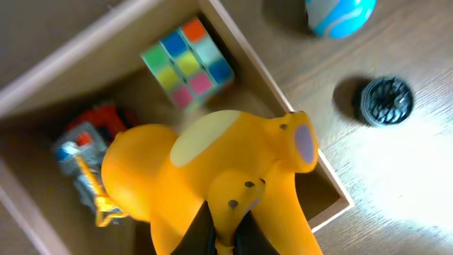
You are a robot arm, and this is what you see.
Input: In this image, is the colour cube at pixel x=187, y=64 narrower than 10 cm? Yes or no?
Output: Yes
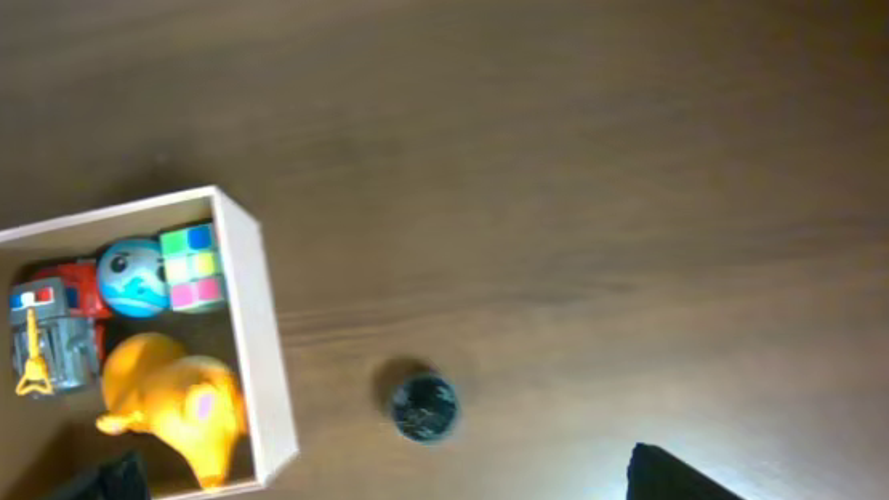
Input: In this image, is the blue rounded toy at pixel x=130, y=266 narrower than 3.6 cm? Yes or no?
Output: No
